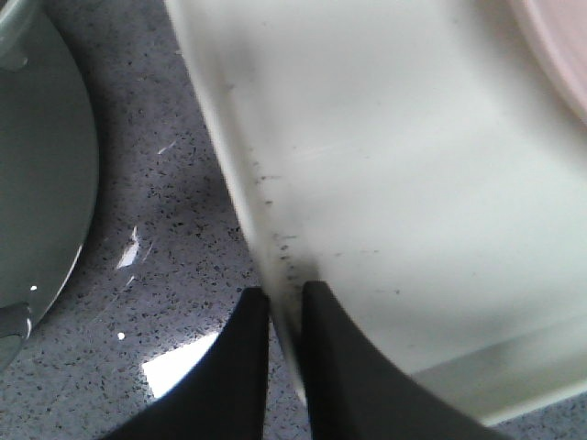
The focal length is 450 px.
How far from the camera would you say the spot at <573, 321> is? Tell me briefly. 13 cm.
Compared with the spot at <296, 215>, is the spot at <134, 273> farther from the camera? Yes.
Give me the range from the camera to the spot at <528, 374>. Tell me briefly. Looks like 13 cm.
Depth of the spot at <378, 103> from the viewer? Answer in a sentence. Its depth is about 13 cm.
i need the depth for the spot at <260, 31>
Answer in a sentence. Its depth is about 13 cm.
